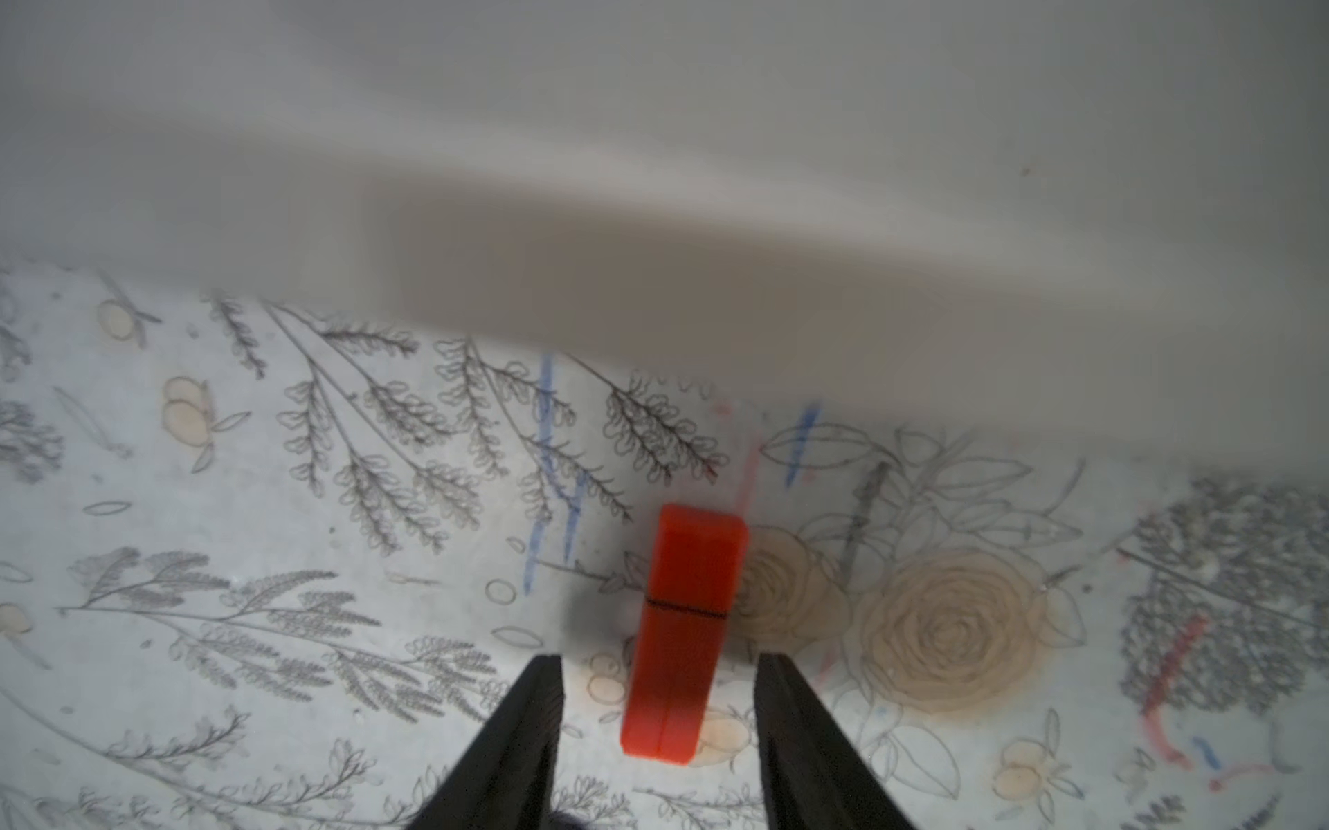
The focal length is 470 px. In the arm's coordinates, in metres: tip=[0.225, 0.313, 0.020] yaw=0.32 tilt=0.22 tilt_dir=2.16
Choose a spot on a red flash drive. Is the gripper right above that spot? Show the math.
Red flash drive: pixel (698, 540)
Going straight down, the gripper lands at: (660, 678)
Error right in the image ≈ 0.007 m
Error up in the image ≈ 0.029 m
Image right, in the arm's axes = (cos(yaw), sin(yaw)) = (cos(0.32), sin(0.32)) = (0.949, 0.315)
Image up, in the arm's axes = (-sin(yaw), cos(yaw)) = (-0.315, 0.949)
Move = error right * image right + error up * image up = 0.007 * (0.949, 0.315) + 0.029 * (-0.315, 0.949) = (-0.002, 0.030) m
Target = tip + move = (0.225, 0.313) + (-0.002, 0.030) = (0.223, 0.343) m
Length of the move = sqrt((-0.002)^2 + 0.030^2) = 0.030 m
Lined up (within 0.02 m)? 0.030 >= 0.02, so no
